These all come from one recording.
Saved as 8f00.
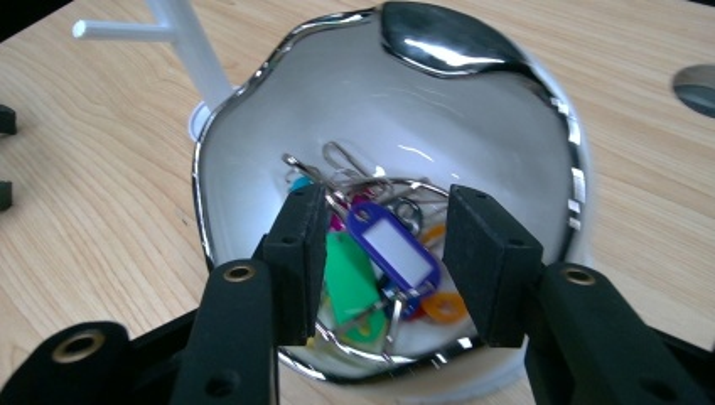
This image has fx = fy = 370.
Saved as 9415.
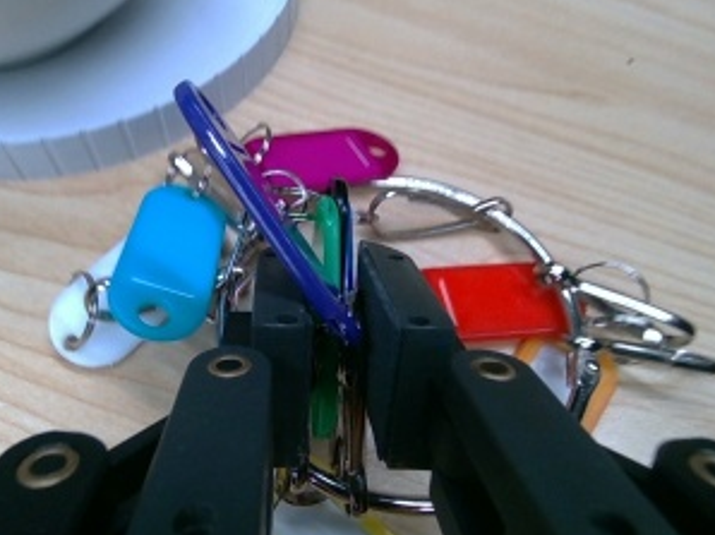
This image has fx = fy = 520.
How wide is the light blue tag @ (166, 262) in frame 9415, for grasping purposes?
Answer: Something like 0.020 metres.
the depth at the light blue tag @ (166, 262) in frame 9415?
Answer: Somewhere near 0.095 metres.
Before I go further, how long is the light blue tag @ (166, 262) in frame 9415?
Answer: I'd say 0.031 metres.
